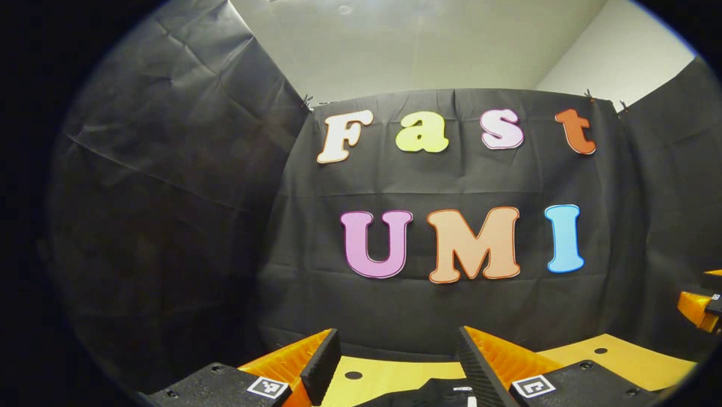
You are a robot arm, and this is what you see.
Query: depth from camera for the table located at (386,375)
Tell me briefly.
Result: It's 52.3cm away.
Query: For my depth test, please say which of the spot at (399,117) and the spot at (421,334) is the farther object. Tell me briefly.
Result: The spot at (399,117) is the more distant one.
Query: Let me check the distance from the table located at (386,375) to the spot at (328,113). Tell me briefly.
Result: About 135.4cm, straight-line.
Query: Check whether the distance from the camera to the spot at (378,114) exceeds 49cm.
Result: Yep.
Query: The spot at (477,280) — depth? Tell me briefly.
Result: It's 69.0cm away.
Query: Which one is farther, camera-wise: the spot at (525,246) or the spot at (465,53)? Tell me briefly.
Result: The more distant is the spot at (465,53).
